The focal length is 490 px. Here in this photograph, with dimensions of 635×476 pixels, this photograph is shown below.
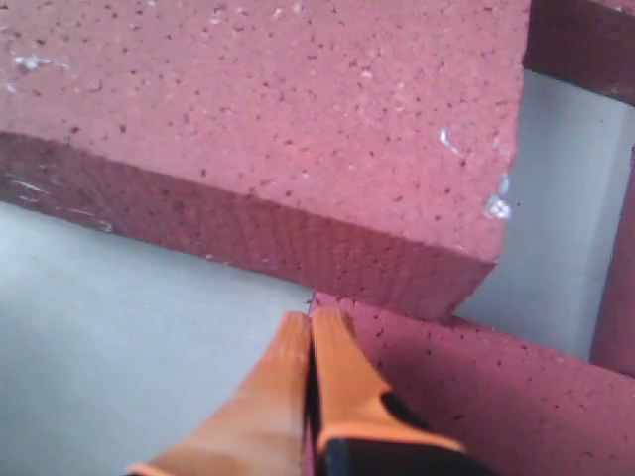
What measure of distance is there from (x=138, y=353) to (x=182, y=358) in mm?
17

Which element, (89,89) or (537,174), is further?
(537,174)

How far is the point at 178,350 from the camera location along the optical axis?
19.2cm

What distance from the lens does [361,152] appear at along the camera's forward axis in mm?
103

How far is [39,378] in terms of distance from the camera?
190mm

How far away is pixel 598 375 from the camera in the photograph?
150 mm

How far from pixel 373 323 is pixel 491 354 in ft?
0.120

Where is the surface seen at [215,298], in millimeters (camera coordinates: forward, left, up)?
(195, 40, -33)

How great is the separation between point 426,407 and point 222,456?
9.8 cm

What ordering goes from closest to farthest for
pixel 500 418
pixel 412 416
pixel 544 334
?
pixel 412 416 < pixel 500 418 < pixel 544 334

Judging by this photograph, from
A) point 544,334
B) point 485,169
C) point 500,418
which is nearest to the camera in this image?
point 485,169

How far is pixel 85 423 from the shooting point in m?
0.188

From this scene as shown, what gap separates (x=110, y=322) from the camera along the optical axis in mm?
193

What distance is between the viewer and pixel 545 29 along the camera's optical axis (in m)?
0.194

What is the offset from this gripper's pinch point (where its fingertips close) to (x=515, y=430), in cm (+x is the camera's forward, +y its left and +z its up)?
(2.5, -5.9, -3.2)

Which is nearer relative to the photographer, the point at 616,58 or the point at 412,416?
the point at 412,416

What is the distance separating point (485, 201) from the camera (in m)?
0.099

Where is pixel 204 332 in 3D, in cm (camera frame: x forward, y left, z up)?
(19.3, 4.4, -4.6)

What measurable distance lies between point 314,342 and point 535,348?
0.087 m

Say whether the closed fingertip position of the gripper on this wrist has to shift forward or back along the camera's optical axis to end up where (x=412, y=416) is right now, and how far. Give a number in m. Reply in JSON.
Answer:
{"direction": "back", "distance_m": 0.045}

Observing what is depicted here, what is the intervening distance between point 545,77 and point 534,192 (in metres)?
0.052

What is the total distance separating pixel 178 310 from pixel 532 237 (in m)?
0.145

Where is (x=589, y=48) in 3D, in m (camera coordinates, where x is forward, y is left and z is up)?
(0.196, -0.109, 0.067)

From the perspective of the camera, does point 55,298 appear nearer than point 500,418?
No

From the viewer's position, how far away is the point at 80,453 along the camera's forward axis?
0.186 m

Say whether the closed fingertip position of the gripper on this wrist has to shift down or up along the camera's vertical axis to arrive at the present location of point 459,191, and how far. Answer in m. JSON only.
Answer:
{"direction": "up", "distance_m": 0.037}

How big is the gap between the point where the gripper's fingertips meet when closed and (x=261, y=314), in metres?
0.078
